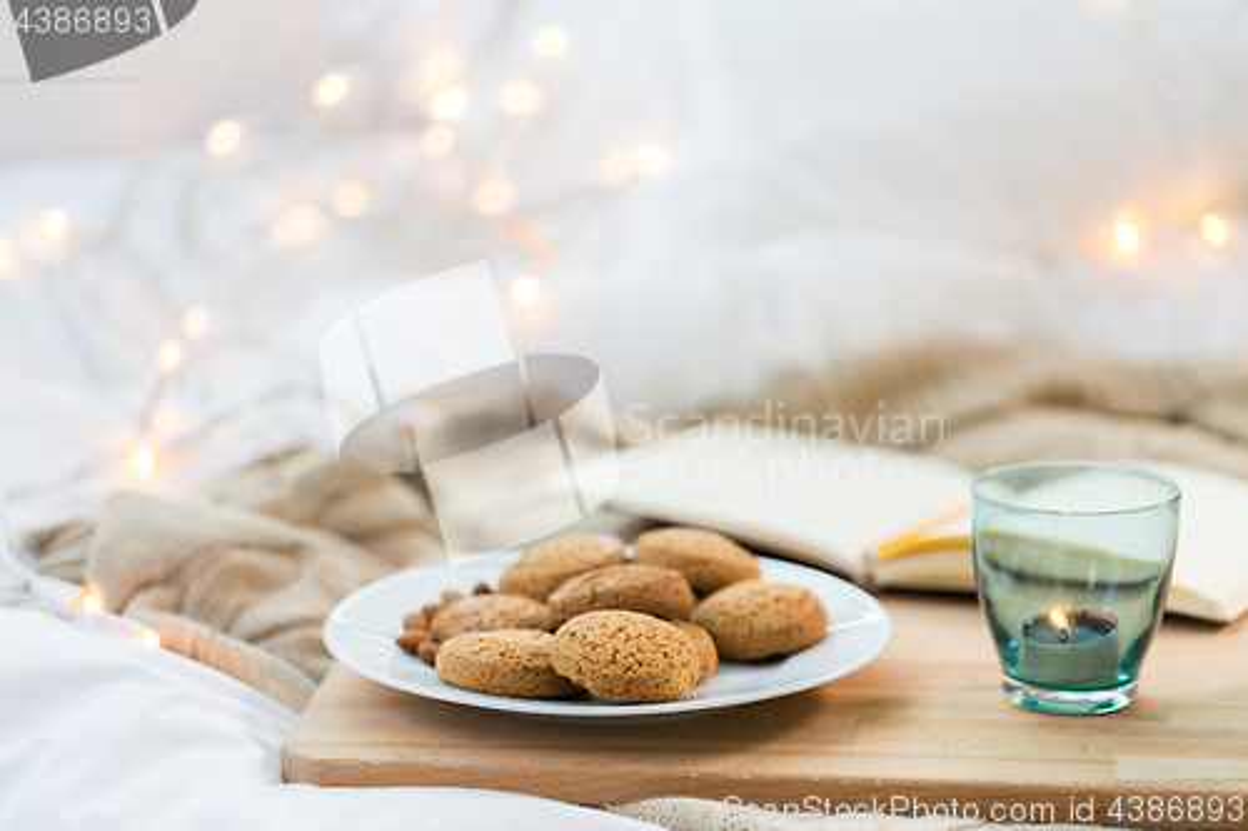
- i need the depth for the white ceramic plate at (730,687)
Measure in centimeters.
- 63.8 centimeters
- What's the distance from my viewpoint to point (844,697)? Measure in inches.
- 26.0 inches
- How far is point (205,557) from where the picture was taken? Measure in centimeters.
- 77.3 centimeters
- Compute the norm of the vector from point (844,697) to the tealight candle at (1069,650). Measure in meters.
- 0.086 meters
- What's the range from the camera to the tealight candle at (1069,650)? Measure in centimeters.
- 63.1 centimeters
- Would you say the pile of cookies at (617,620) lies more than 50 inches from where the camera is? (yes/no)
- No
